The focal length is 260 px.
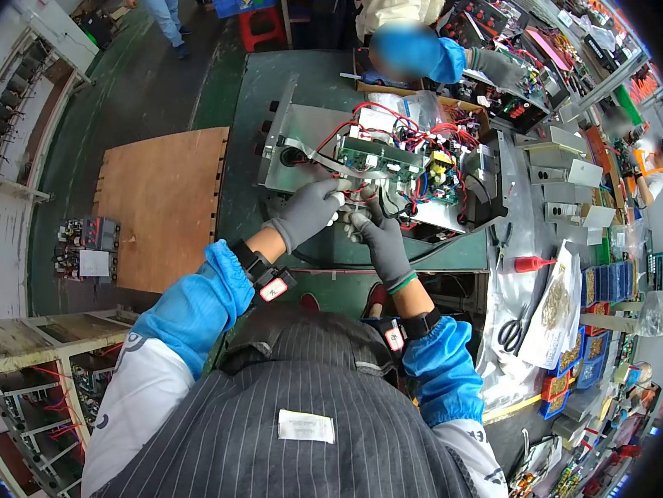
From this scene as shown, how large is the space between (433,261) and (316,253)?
300 mm

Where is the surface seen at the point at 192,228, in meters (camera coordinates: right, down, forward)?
(-0.713, -0.109, 1.173)

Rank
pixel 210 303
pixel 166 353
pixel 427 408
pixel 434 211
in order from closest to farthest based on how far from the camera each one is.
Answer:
pixel 166 353
pixel 210 303
pixel 427 408
pixel 434 211

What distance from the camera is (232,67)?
142.6 centimetres

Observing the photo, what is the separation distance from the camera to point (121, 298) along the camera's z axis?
3.789 ft

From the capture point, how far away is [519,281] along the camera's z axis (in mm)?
569

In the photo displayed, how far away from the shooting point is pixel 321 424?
0.642 ft

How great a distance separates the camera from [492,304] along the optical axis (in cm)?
62.0

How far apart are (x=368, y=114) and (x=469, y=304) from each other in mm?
644

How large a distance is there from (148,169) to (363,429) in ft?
5.309

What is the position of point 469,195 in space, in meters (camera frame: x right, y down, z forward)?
(0.294, -0.111, 0.474)

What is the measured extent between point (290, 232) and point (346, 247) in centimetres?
31.2

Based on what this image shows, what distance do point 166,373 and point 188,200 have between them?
3.912ft

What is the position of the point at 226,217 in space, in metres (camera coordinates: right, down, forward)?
(-0.269, -0.080, 0.612)

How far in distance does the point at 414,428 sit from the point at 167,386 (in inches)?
10.56

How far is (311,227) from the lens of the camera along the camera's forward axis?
0.354 metres

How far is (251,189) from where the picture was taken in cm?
63.8

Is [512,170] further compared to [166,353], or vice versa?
[512,170]

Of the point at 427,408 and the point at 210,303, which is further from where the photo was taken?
the point at 427,408

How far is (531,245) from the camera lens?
2.116 ft

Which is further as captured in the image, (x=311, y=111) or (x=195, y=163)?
(x=195, y=163)

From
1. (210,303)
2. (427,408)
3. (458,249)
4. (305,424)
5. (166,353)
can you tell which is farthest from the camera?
(458,249)

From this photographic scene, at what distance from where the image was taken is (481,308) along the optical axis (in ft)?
2.158
